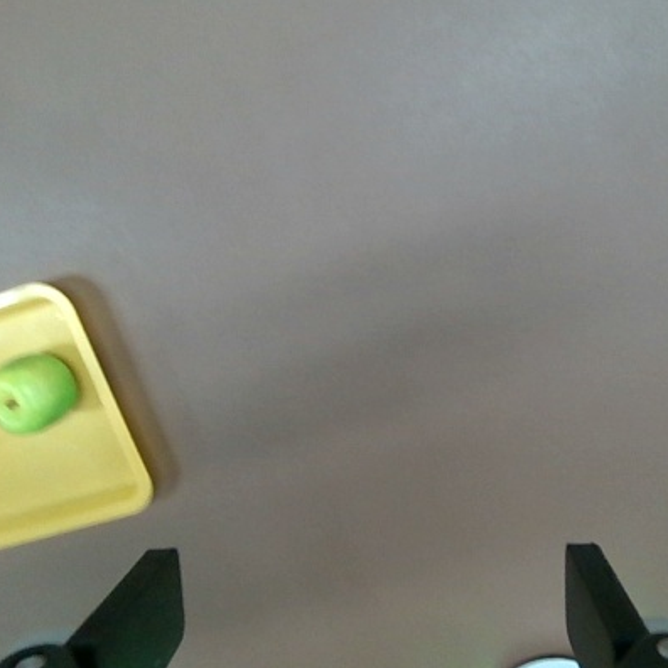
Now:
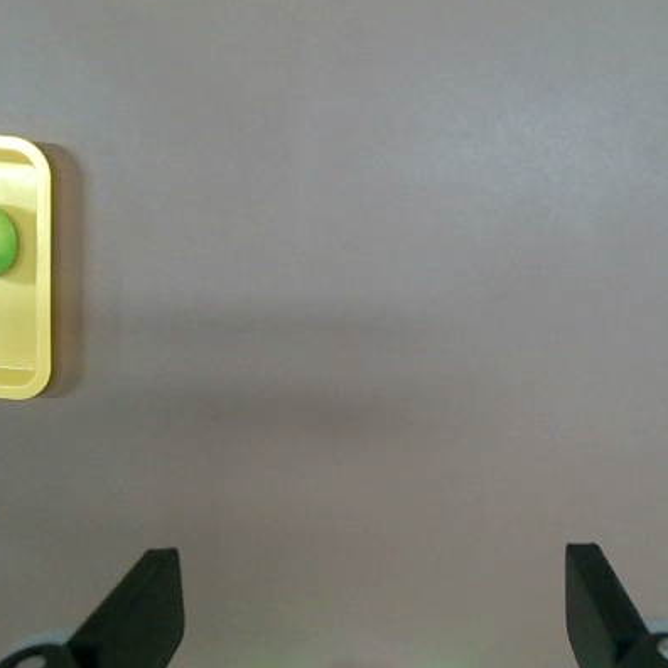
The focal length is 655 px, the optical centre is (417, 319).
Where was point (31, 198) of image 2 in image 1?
[65, 331]
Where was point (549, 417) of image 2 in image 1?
[630, 348]
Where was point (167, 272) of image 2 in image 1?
[212, 350]
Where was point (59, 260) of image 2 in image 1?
[115, 376]
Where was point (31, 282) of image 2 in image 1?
[98, 405]
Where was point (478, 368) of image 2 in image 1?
[540, 328]
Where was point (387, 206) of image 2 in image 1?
[387, 206]
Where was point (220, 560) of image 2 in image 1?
[369, 589]
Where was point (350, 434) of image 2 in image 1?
[440, 435]
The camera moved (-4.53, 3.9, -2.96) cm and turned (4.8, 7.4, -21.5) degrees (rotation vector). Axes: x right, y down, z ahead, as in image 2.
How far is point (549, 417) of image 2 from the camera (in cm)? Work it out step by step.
In image 1: (630, 348)
Lens distortion: small
Without the rotation = (630, 348) rotated by (-4.8, -7.4, 21.5) degrees = (509, 460)
Shift in y = 460 - 417 = 43 px
Pixels from centre = 460 - 319 = 141 px
Depth = (focal length · move down - pixels from centre · move ahead) / shift = (655 · 3.9 - 141 · (-2.96)) / 43 = (2554.5 - (-417.36)) / 43 = 2971.86 / 43 = 69.1 cm
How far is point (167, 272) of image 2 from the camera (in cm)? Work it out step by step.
In image 1: (212, 350)
Lens distortion: small
Without the rotation = (212, 350) rotated by (-4.8, -7.4, 21.5) degrees = (109, 309)
Shift in x = 109 - 167 = -58 px
Pixels from centre = 109 - 417 = -308 px
Depth = (focal length · move right - pixels from centre · move ahead) / shift = (655 · (-4.53) - (-308) · (-2.96)) / (-58) = (-2967.15 - 911.68) / (-58) = -3878.83 / (-58) = 66.9 cm
